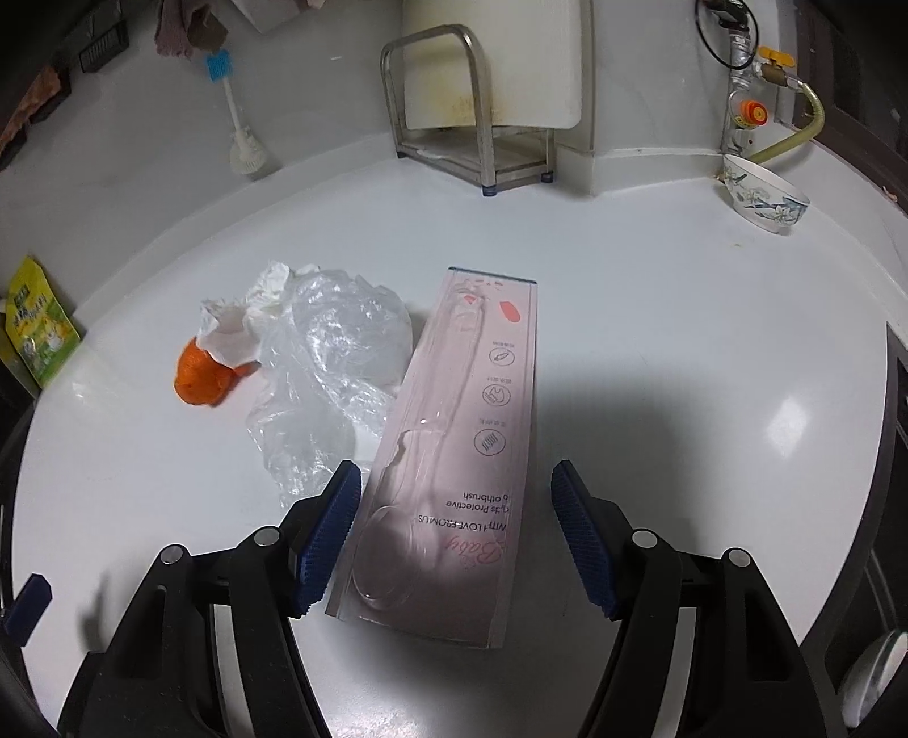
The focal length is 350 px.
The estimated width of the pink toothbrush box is 0.055 metres.
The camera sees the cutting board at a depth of 0.244 metres.
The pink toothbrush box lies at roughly 0.131 metres from the camera.
